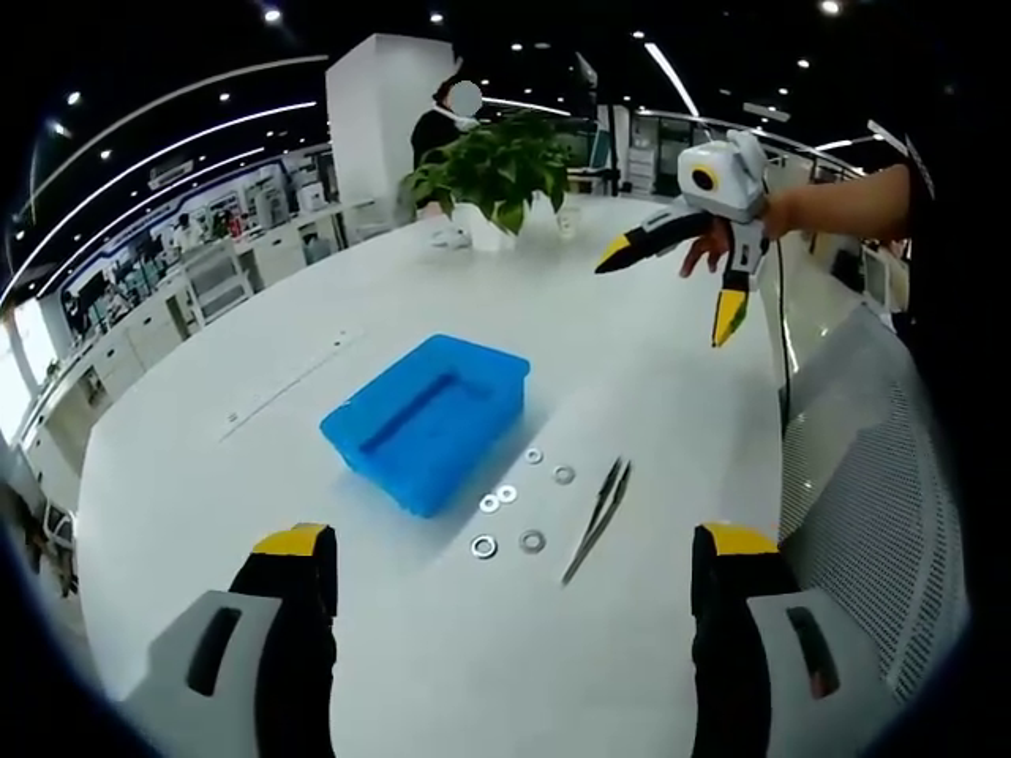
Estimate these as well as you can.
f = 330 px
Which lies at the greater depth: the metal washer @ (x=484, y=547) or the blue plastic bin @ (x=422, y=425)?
the blue plastic bin
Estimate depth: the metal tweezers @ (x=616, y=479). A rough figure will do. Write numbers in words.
two hundred sixty-one millimetres
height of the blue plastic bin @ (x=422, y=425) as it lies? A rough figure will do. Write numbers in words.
fifty-one millimetres
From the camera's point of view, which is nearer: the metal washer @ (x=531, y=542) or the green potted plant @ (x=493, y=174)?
the metal washer
